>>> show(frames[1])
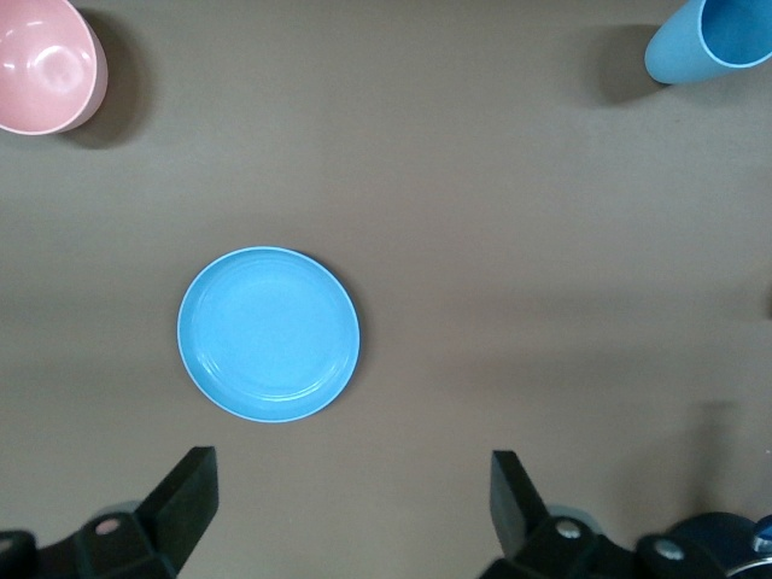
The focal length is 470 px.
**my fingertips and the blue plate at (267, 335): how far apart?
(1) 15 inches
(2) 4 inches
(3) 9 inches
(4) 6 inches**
1

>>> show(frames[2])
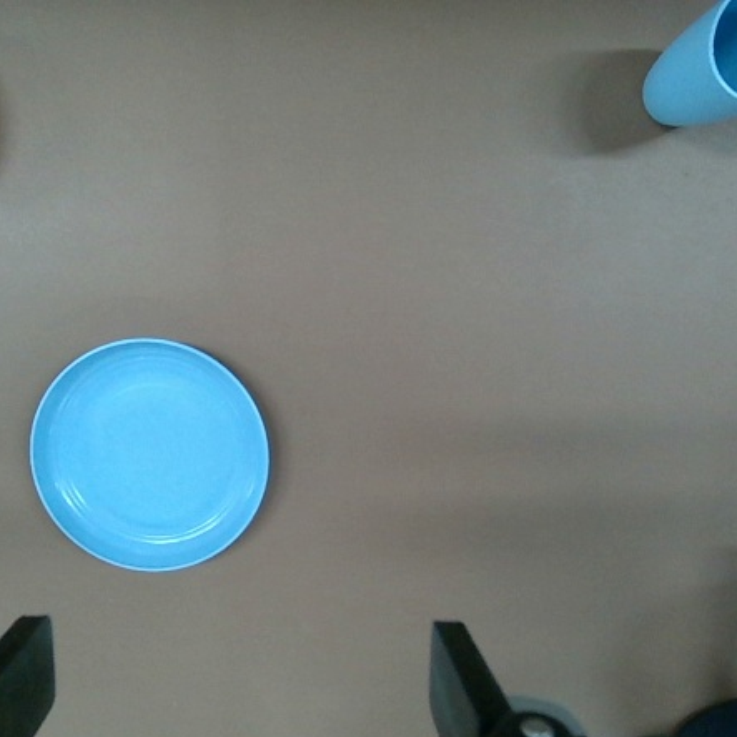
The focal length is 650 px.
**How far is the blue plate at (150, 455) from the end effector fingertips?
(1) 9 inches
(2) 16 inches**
2

